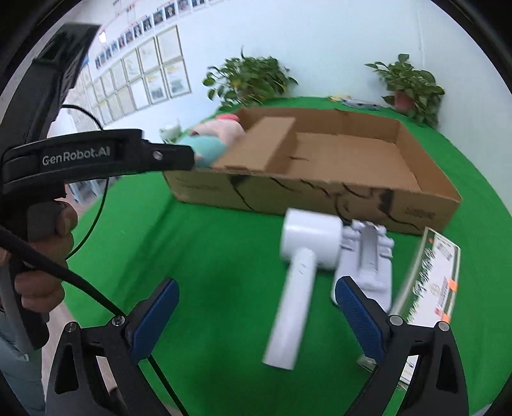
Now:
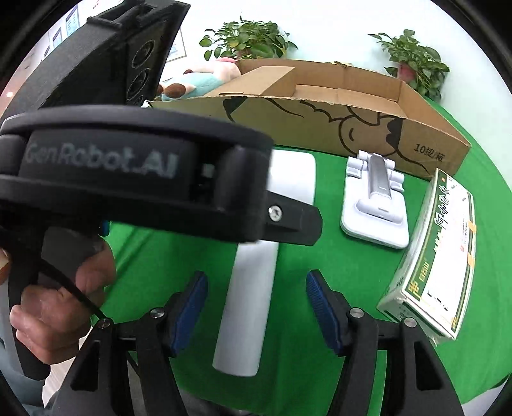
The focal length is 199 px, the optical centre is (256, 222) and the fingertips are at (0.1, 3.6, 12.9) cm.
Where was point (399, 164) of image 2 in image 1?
[391, 226]
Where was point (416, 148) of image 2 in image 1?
[407, 210]
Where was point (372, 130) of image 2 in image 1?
[366, 201]
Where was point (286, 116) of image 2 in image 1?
[287, 193]
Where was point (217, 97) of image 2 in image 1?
[223, 173]
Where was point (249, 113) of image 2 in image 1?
[253, 186]
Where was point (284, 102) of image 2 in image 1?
[284, 181]
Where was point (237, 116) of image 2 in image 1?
[242, 190]
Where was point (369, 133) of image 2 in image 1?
[363, 204]
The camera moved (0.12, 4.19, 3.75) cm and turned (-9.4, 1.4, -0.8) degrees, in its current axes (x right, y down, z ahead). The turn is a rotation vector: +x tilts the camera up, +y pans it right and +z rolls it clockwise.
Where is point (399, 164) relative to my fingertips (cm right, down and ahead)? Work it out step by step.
Match in image 1: (391, 226)
Lens distortion: too large to triangulate
Estimated depth ~ 18.7 cm
Right of the camera ~ 17.2 cm
Down from the camera ~ -7.0 cm
From the fingertips = (right, down, depth) - fingertips = (17.2, -7.0, 18.7) - (0.1, 3.6, 12.9) = (17.1, -10.6, 5.8) cm
Would the fingertips close on that exact spot? no
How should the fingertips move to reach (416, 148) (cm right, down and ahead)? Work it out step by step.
Match in image 1: (407, 210)
Lens distortion: too large to triangulate
Estimated depth ~ 15.9 cm
Right of the camera ~ 18.2 cm
Down from the camera ~ -8.5 cm
From the fingertips = (right, down, depth) - fingertips = (18.2, -8.5, 15.9) - (0.1, 3.6, 12.9) = (18.1, -12.1, 3.0) cm
Would the fingertips close on that exact spot? no
